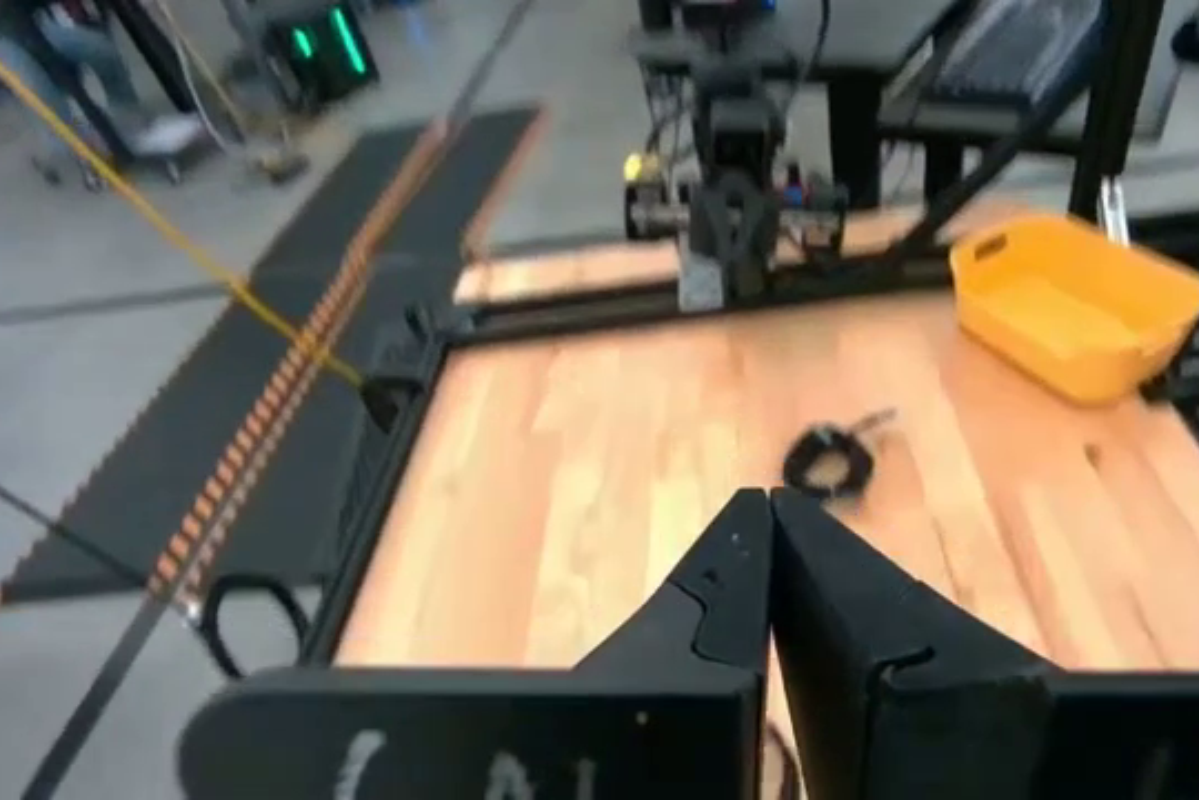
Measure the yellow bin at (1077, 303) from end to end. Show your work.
Actual size ≈ 21.7 cm
Edges: (954, 246), (1170, 355)
Size in pixels = √((1170 − 954)² + (355 − 246)²) = 242 px
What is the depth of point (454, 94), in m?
4.198
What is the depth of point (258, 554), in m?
1.792
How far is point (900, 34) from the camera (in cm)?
100.5
